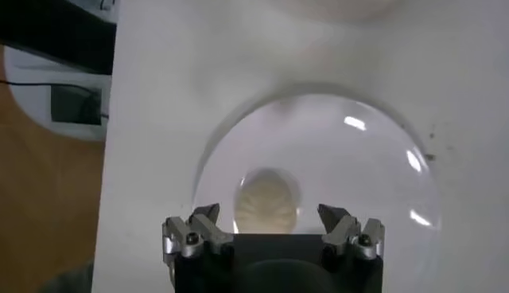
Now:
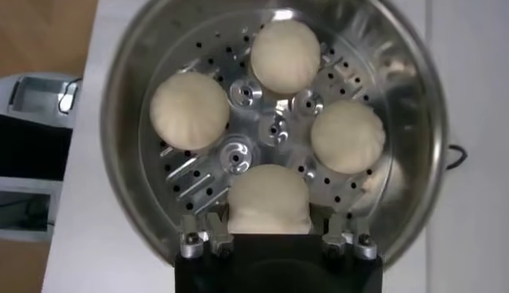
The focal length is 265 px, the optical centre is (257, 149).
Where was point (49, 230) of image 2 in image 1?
[103, 124]
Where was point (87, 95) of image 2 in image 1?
out of view
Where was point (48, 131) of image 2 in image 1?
[94, 20]
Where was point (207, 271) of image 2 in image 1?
on the gripper
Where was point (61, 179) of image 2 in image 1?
[110, 72]
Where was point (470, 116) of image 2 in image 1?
out of view
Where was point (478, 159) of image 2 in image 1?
out of view
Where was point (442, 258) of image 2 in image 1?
out of view
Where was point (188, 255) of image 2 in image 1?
on the gripper
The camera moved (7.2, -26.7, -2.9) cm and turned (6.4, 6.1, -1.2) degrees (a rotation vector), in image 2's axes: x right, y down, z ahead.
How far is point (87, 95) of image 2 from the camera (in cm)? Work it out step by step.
In image 1: out of view, so can't triangulate
Depth ≈ 42.7 cm
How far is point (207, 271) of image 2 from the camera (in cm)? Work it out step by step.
In image 1: it moves with the camera, so can't triangulate
Depth ≈ 13.2 cm
